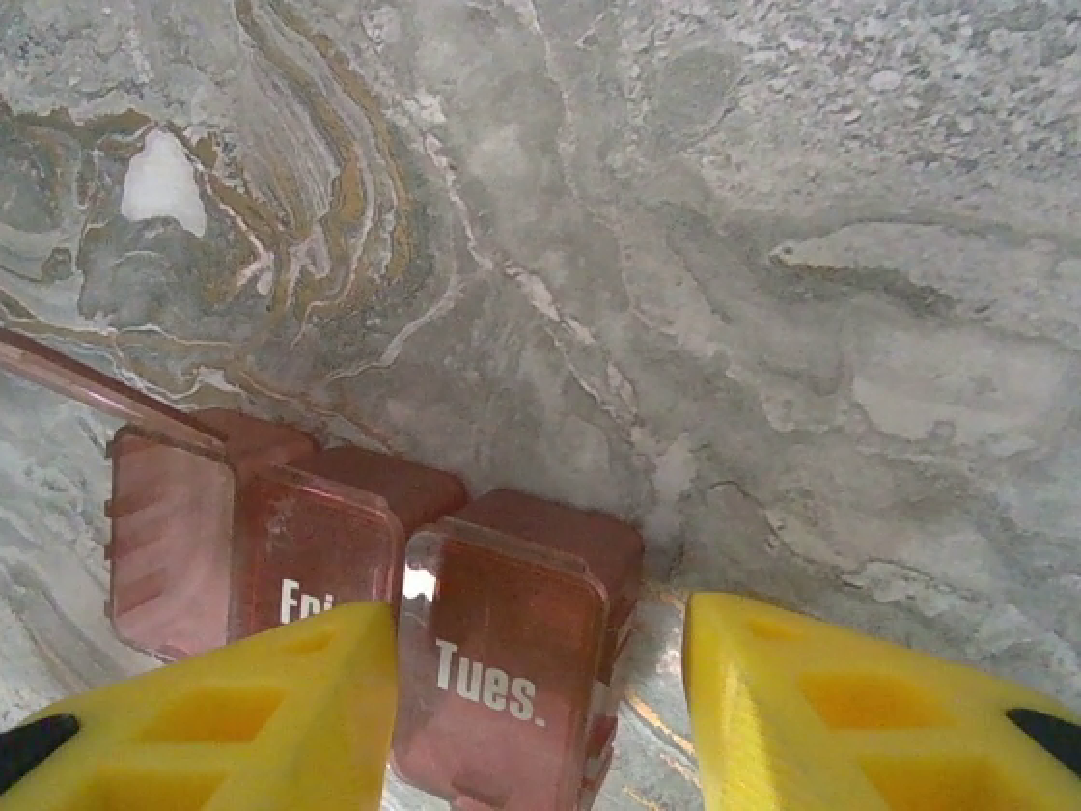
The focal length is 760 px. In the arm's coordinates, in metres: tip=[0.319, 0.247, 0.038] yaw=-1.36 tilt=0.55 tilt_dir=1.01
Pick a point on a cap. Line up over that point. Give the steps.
Cap: pixel (522, 584)
Spot straight below the gripper: (540, 633)
Error right in the image ≈ -0.002 m
Error up in the image ≈ 0.006 m
Image right, in the arm's axes = (cos(yaw), sin(yaw)) = (cos(-1.36), sin(-1.36)) = (0.209, -0.978)
Image up, in the arm's axes = (-sin(yaw), cos(yaw)) = (0.978, 0.209)
Move = error right × image right + error up × image up = -0.002 × (0.209, -0.978) + 0.006 × (0.978, 0.209) = (0.005, 0.003) m
Target = tip + move = (0.319, 0.247) + (0.005, 0.003) = (0.324, 0.250) m
Distance to move = √(0.005² + 0.003²) = 0.006 m
Lined up before the move (within 0.02 m)? 0.006 < 0.02, so yes
